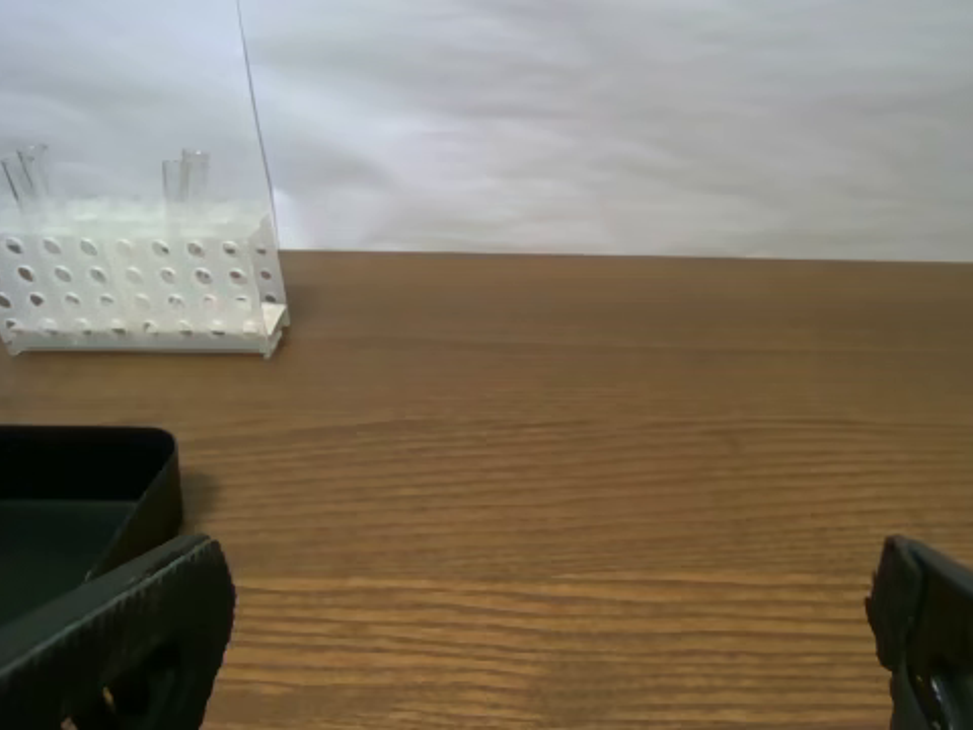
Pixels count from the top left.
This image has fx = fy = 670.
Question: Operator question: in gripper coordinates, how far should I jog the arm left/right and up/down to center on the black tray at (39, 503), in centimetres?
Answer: left: 25.9 centimetres, down: 14.2 centimetres

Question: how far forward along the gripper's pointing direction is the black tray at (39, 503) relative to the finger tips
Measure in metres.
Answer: 0.182 metres

